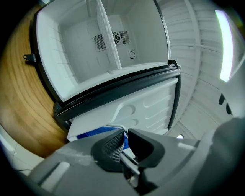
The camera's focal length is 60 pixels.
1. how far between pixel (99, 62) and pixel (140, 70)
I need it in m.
0.254 meters
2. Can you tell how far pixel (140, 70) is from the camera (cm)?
17.2 centimeters
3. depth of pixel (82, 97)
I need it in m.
0.116 meters
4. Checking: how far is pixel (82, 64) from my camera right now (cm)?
25.6 centimeters
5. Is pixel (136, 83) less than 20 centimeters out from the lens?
yep
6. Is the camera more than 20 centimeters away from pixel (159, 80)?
nope
